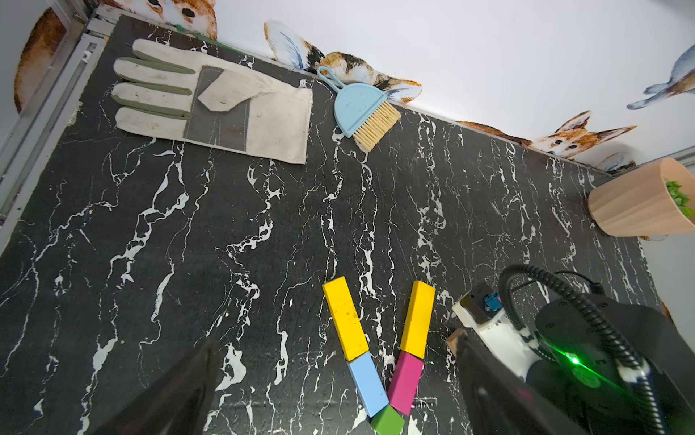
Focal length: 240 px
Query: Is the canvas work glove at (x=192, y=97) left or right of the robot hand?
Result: left
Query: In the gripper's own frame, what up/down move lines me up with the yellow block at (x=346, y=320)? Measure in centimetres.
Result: 16.2 centimeters down
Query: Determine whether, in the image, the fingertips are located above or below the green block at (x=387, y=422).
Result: above
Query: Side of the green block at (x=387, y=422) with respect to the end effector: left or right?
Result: right
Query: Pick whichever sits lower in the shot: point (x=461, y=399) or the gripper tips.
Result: point (x=461, y=399)
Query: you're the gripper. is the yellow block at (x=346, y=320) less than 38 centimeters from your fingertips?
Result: yes
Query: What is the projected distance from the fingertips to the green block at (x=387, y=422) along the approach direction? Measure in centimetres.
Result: 8.7 centimeters
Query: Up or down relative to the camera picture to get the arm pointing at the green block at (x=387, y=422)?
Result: down
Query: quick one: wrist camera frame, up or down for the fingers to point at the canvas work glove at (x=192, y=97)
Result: up
